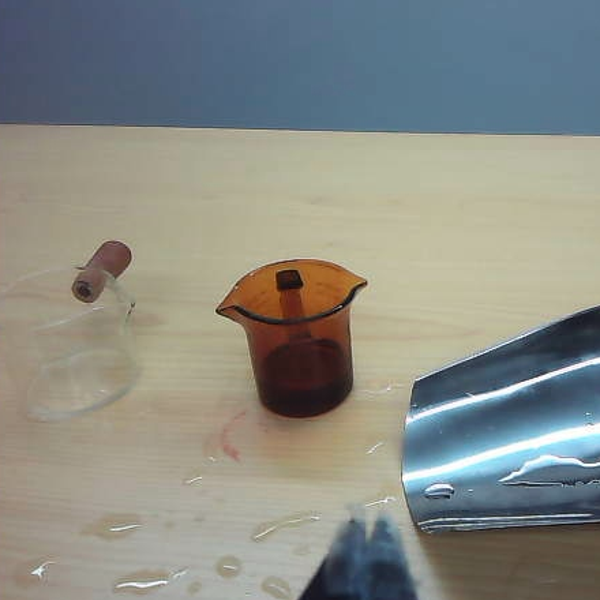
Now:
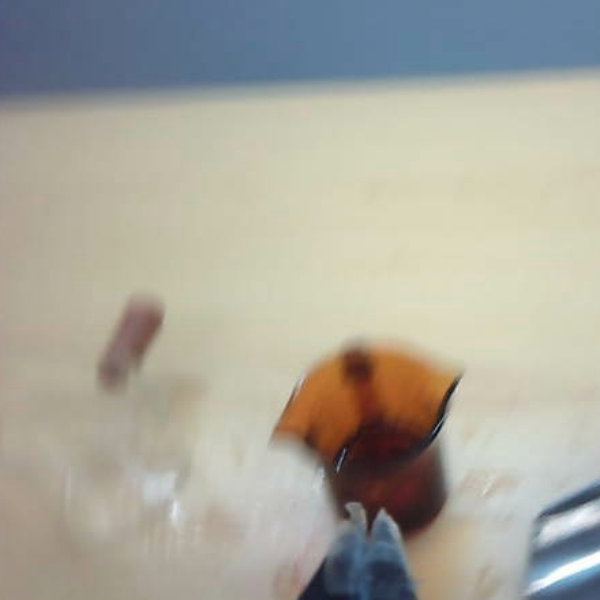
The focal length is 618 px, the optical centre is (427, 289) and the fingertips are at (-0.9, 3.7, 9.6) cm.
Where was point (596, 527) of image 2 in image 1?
[458, 388]
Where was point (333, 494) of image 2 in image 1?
[261, 378]
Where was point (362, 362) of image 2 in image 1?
[294, 275]
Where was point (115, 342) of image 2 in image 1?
[92, 261]
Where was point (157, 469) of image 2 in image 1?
[118, 368]
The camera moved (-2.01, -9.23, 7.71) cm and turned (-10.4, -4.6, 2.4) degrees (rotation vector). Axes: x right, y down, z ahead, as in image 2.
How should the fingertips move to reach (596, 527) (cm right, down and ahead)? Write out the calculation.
Same point in image 1: (458, 388)
Lens distortion: small
Corrected for the turn = (458, 388) rotated by (10.4, 4.6, -2.4) degrees = (509, 273)
Disparity in y = 273 - 527 = -254 px
Pixels from centre = 273 - 289 = -16 px
Depth = (focal length * move down - pixels from centre * move ahead) / disparity = (618 * (-9.23) - (-16) * 7.71) / (-254) = (-5704.14 - (-123.36)) / (-254) = -5580.78 / (-254) = 22.0 cm
Right of the camera = (x - centre x) * depth / focal length = (596 - 427) * 22.0 / 618 = 6.0 cm
Down from the camera = (y - centre y) * depth / focal length = (527 - 289) * 22.0 / 618 = 8.5 cm
From the fingertips = (right, down, depth) - fingertips = (6.0, 8.5, 22.0) - (-0.9, 3.7, 9.6) = (6.9, 4.8, 12.4) cm
Between the fingers? no
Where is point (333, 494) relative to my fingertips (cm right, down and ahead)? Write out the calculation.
Same point in image 1: (261, 378)
Lens distortion: small
Corrected for the turn = (261, 378) rotated by (10.4, 4.6, -2.4) degrees = (316, 270)
Disparity in y = 270 - 494 = -224 px
Pixels from centre = 270 - 289 = -19 px
Depth = (focal length * move down - pixels from centre * move ahead) / disparity = (618 * (-9.23) - (-19) * 7.71) / (-224) = (-5704.14 - (-146.49)) / (-224) = -5557.65 / (-224) = 24.8 cm
Right of the camera = (x - centre x) * depth / focal length = (333 - 427) * 24.8 / 618 = -3.8 cm
Down from the camera = (y - centre y) * depth / focal length = (494 - 289) * 24.8 / 618 = 8.2 cm
From the fingertips = (right, down, depth) - fingertips = (-3.8, 8.2, 24.8) - (-0.9, 3.7, 9.6) = (-2.9, 4.5, 15.2) cm
Between the fingers? no
